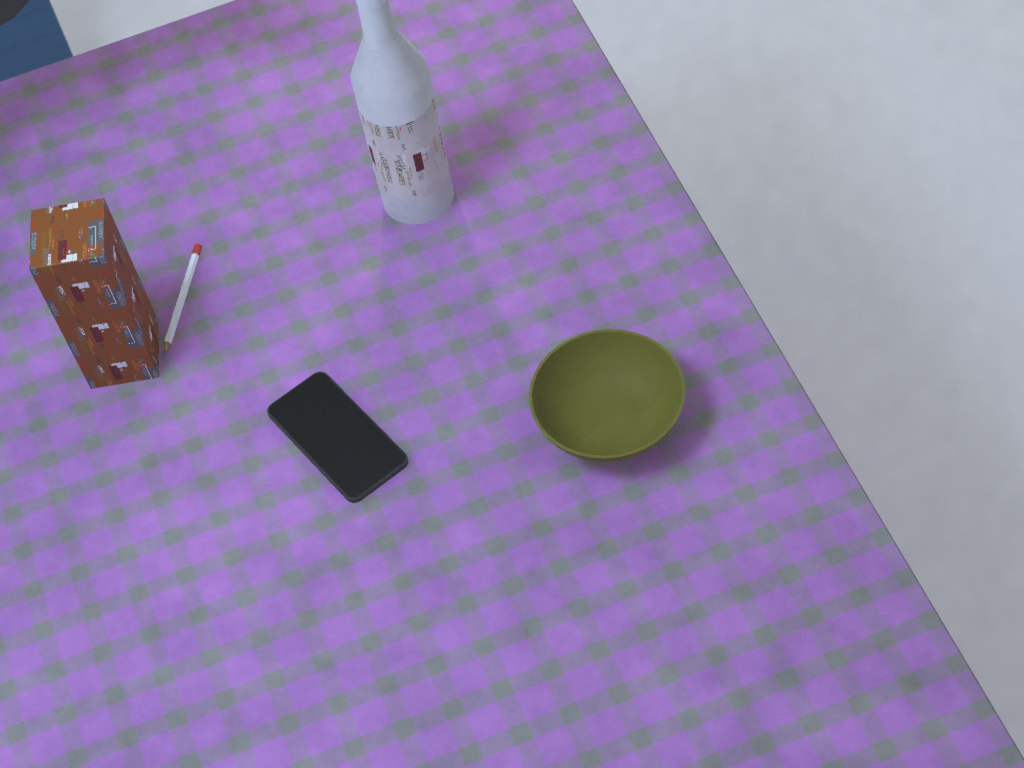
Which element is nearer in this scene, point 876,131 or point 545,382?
point 545,382

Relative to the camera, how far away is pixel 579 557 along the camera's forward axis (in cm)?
173.1

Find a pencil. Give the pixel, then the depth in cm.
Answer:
(182,296), 195.1 cm

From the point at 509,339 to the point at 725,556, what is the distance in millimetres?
326

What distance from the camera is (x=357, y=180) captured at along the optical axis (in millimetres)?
2026

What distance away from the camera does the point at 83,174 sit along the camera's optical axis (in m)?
2.077

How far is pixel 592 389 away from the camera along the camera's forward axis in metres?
1.831

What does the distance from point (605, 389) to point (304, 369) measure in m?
0.303

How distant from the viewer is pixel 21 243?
6.656ft

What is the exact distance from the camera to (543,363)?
5.920ft

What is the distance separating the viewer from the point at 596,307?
1.893 m

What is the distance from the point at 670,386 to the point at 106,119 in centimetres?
74.6

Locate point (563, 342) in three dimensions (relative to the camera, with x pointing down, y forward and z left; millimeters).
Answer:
(-40, 1816, -49)

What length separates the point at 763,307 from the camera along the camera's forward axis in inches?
116.61

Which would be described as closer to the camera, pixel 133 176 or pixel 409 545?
pixel 409 545

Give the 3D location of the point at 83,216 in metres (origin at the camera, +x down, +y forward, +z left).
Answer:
(-0.157, 1.776, 0.401)

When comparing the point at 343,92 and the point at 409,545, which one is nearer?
the point at 409,545

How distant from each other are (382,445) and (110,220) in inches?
13.16

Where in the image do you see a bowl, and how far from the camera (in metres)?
(607, 395), 1.825 metres
